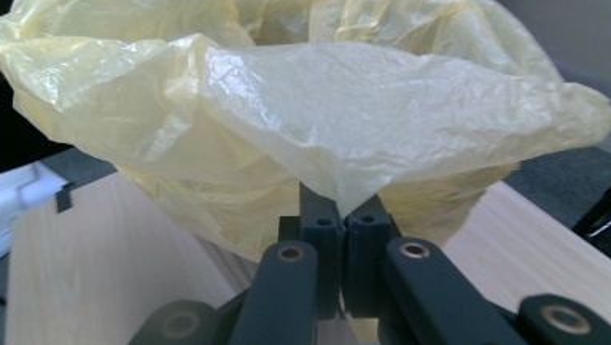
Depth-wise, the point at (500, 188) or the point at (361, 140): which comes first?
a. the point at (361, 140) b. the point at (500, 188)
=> a.
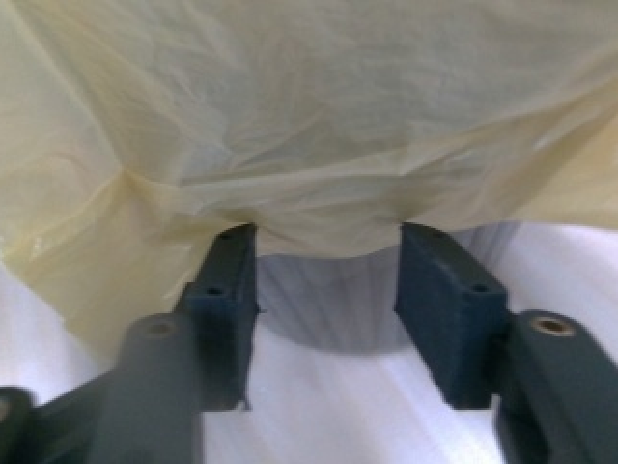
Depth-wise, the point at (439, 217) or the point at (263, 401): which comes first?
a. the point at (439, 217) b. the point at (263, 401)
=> a.
